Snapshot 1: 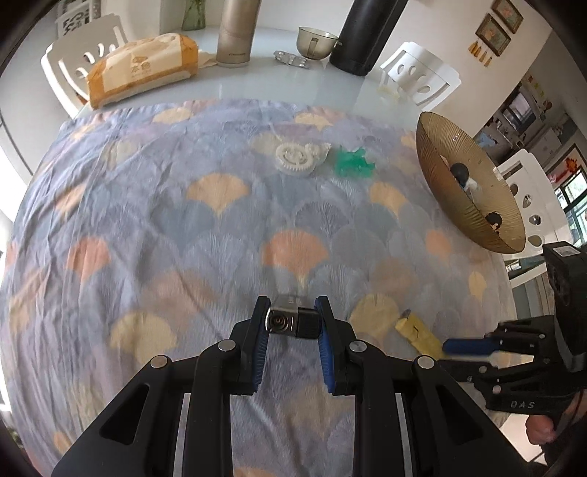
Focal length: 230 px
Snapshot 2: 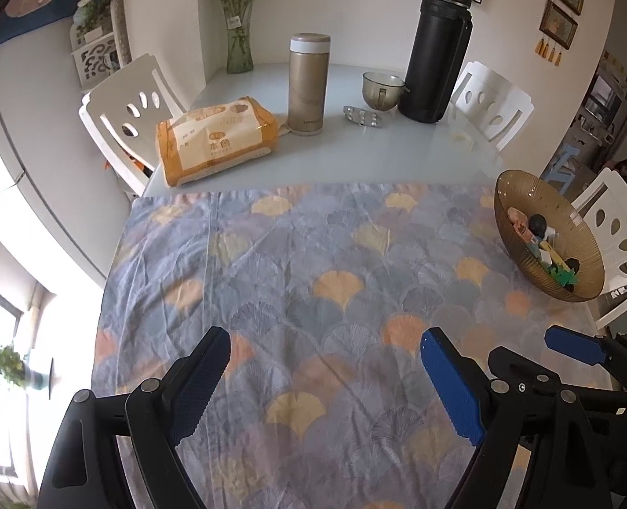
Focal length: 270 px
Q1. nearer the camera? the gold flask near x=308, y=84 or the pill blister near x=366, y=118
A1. That would be the gold flask.

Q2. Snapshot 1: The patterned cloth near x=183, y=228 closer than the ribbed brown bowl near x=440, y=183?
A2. yes

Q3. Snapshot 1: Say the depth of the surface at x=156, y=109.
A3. Roughly 0.228 m.

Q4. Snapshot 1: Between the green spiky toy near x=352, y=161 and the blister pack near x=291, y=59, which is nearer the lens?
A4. The green spiky toy sits closer.

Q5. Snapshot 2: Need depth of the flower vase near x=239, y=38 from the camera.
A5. Close to 0.637 m.

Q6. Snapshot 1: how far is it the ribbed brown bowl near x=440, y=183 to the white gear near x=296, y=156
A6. Estimated: 0.172 m.

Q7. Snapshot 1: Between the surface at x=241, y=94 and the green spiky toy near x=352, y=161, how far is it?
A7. I get 0.198 m.

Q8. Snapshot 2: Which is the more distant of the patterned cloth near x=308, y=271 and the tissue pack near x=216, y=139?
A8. The tissue pack is the more distant one.

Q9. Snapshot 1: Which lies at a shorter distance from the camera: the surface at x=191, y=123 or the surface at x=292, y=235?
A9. The surface at x=292, y=235, it seems.

